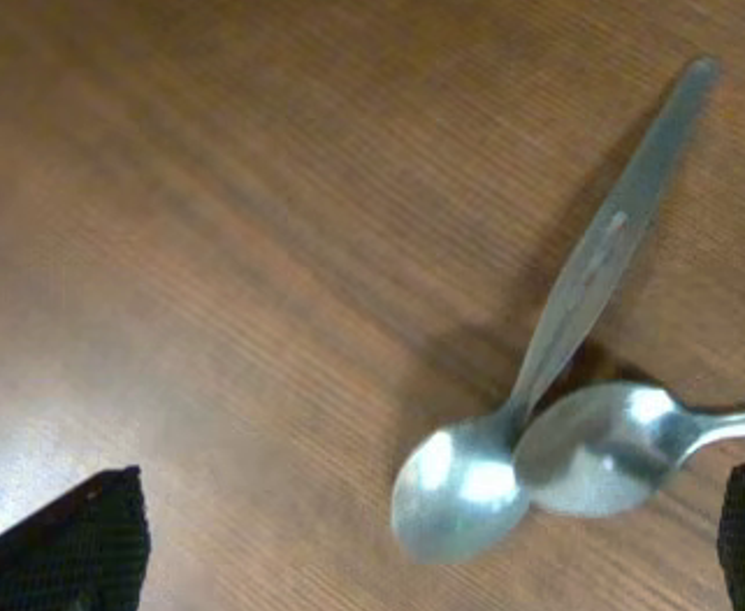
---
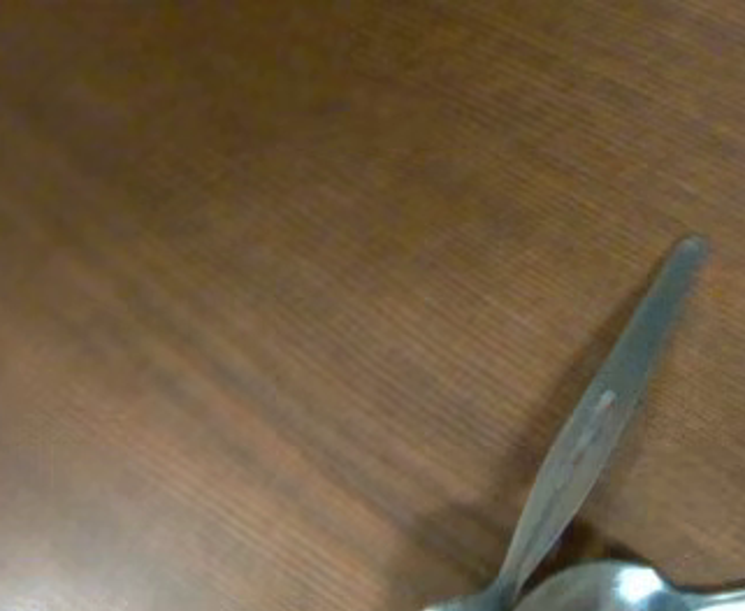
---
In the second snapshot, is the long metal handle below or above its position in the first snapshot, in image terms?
Below.
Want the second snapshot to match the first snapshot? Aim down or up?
Down.
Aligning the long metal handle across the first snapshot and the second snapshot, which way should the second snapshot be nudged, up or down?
Up.
